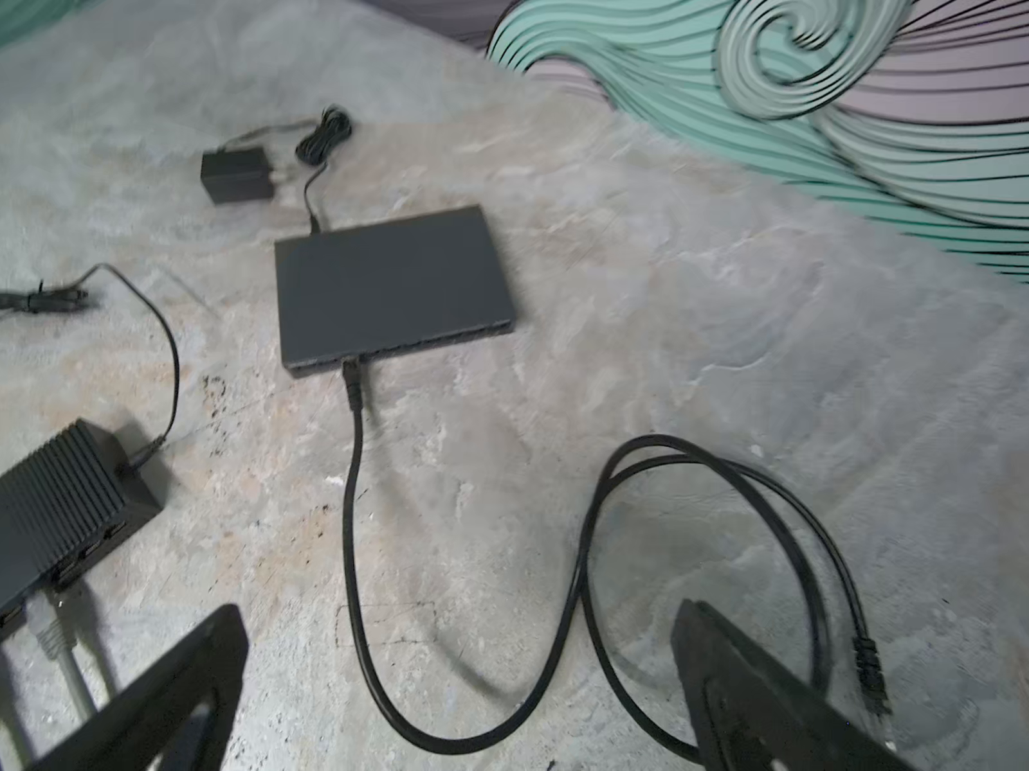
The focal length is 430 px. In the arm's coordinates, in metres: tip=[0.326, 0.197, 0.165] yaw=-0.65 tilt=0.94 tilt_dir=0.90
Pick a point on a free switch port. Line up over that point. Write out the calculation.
Free switch port: pixel (86, 544)
Going straight down, the gripper lands at: (448, 620)
Offset right in the image ≈ -0.196 m
Offset up in the image ≈ 0.035 m
Image right, in the arm's axes = (cos(yaw), sin(yaw)) = (cos(-0.65), sin(-0.65)) = (0.796, -0.605)
Image up, in the arm's axes = (-sin(yaw), cos(yaw)) = (0.605, 0.796)
Move = offset right · image right + offset up · image up = -0.196 · (0.796, -0.605) + 0.035 · (0.605, 0.796) = (-0.135, 0.146) m
Target = tip + move = (0.326, 0.197) + (-0.135, 0.146) = (0.191, 0.343) m
Distance to move = √((-0.135)² + 0.146²) = 0.199 m
Lined up to begin with (within 0.02 m)? 0.199 ≥ 0.02, so no
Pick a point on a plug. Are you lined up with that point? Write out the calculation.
Plug: pixel (871, 673)
Going straight down, the gripper lands at: (448, 620)
Offset right in the image ≈ 0.219 m
Offset up in the image ≈ -0.026 m
Image right, in the arm's axes = (cos(yaw), sin(yaw)) = (cos(-0.65), sin(-0.65)) = (0.796, -0.605)
Image up, in the arm's axes = (-sin(yaw), cos(yaw)) = (0.605, 0.796)
Move = offset right · image right + offset up · image up = 0.219 · (0.796, -0.605) + (-0.026) · (0.605, 0.796) = (0.159, -0.153) m
Target = tip + move = (0.326, 0.197) + (0.159, -0.153) = (0.485, 0.044) m
Distance to move = √(0.159² + (-0.153)²) = 0.221 m
Lined up (within 0.02 m)? 0.221 ≥ 0.02, so no
